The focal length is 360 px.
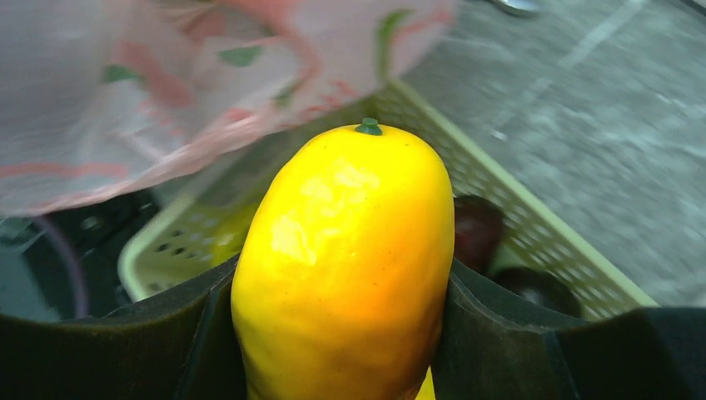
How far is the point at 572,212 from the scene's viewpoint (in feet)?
0.861

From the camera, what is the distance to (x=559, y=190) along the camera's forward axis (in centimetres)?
26.8

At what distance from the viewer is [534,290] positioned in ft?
0.677

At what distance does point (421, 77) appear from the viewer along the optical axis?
310 mm

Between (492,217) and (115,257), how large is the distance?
312 mm

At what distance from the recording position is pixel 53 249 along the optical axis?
0.327 meters

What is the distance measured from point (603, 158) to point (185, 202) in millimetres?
297

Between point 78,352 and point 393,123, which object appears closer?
point 78,352

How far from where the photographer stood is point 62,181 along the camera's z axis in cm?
23.4

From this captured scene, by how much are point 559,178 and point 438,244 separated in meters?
0.227

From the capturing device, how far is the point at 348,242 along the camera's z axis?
3.01 inches

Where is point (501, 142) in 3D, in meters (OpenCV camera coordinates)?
(0.112, -0.044, 0.284)

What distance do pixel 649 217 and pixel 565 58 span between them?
138mm

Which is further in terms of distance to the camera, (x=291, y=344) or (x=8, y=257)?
(x=8, y=257)

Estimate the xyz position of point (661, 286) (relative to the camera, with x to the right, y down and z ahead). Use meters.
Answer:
(0.204, 0.059, 0.241)

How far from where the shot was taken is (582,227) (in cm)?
25.9

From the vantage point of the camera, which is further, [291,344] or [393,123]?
[393,123]

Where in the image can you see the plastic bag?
(166, 75)
